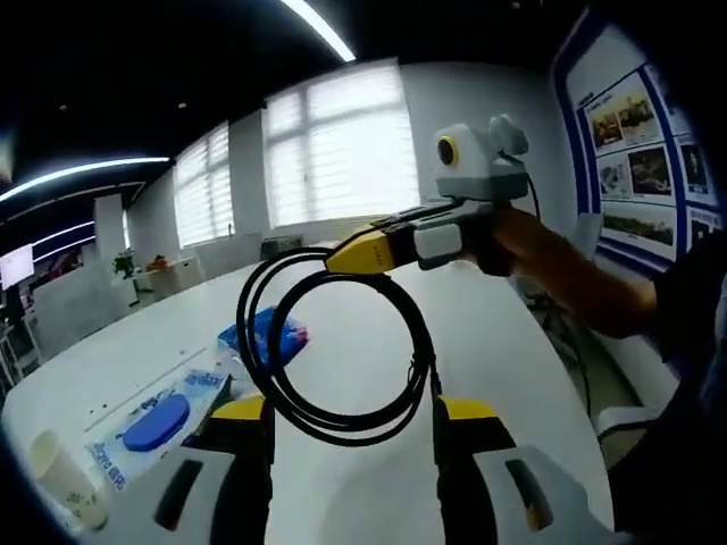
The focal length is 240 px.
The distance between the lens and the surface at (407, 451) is 16.7 centimeters.
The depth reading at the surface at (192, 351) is 35.0 centimeters.
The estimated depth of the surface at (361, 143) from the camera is 204.6 centimeters.
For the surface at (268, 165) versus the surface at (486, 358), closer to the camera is the surface at (486, 358).
